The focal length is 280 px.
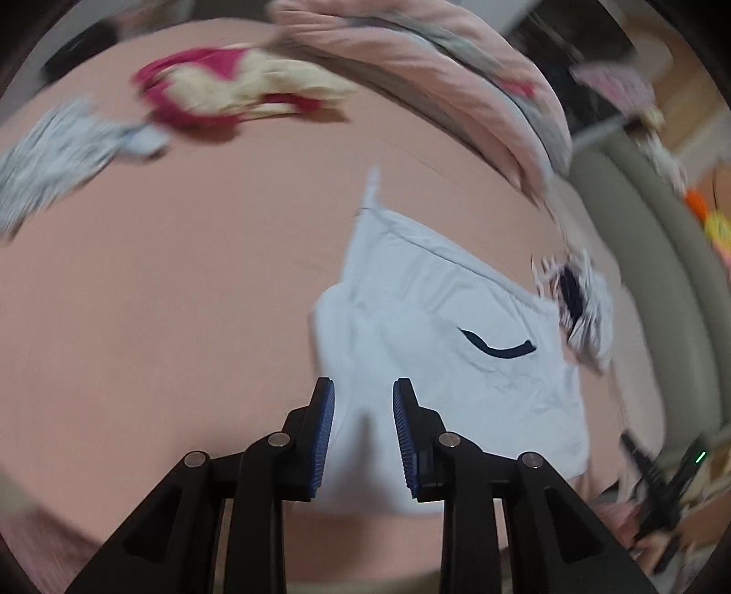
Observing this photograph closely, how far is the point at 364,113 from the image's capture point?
1.499 ft

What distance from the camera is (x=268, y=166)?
0.892 ft

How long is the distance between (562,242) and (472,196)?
0.480 metres

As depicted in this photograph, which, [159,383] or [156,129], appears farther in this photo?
[156,129]

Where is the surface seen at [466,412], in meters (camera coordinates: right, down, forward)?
(0.094, 0.094, 0.235)

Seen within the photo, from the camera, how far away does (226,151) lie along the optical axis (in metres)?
0.253

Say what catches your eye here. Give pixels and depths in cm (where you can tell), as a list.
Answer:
- grey-green sofa [662, 255]
- pink bed sheet [182, 320]: 16.8 cm
- pale blue garment [438, 347]: 25.7 cm
- rolled pink quilt [438, 73]: 47.8 cm

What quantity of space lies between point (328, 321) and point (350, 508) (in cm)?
14.1

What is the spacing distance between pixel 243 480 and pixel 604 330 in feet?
1.998

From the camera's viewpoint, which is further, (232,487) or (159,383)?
(159,383)

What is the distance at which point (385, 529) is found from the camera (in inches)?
6.38

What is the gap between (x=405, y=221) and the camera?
333 millimetres

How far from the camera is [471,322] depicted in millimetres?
302

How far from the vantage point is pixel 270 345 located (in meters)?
0.192

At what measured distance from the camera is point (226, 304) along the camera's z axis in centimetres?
18.9

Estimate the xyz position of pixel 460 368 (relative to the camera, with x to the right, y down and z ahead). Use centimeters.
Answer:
(9.2, 5.6, 25.6)

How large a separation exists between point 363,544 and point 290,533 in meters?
0.054
